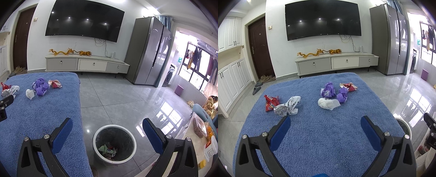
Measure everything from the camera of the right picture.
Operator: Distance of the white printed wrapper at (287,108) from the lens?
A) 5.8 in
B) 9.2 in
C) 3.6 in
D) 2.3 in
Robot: B
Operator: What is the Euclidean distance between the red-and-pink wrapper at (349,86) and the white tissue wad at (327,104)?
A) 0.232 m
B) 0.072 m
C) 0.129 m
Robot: C
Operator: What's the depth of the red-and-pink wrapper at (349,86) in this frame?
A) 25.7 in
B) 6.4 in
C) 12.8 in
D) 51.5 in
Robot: C
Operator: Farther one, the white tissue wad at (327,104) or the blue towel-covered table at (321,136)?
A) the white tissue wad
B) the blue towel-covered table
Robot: A
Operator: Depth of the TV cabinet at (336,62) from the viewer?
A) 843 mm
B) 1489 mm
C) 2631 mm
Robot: B
